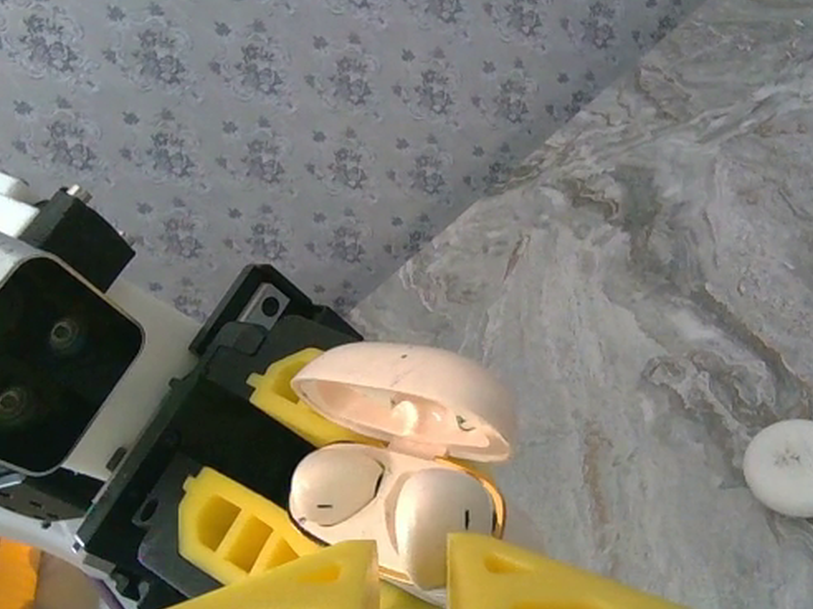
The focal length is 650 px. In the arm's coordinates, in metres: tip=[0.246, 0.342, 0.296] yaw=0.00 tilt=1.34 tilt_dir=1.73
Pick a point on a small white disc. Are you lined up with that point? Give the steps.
Small white disc: at (800, 467)
Where the gripper would land if lowered straight down: below the image
Gap right in the image: about 0.058 m
Gap up in the image: about 0.137 m
Image right, in the arm's axes = (cos(yaw), sin(yaw)) = (cos(0.00), sin(0.00)) = (1.000, 0.000)
Image up, in the arm's axes = (-sin(yaw), cos(yaw)) = (0.000, 1.000)
Move = gap right * image right + gap up * image up = 0.058 * (1.000, 0.000) + 0.137 * (0.000, 1.000) = (0.058, 0.137) m
Target = tip + move = (0.246, 0.342) + (0.058, 0.137) = (0.304, 0.479) m
Distance to move = sqrt(0.058^2 + 0.137^2) = 0.149 m
Lined up (within 0.02 m)? 0.149 >= 0.02, so no
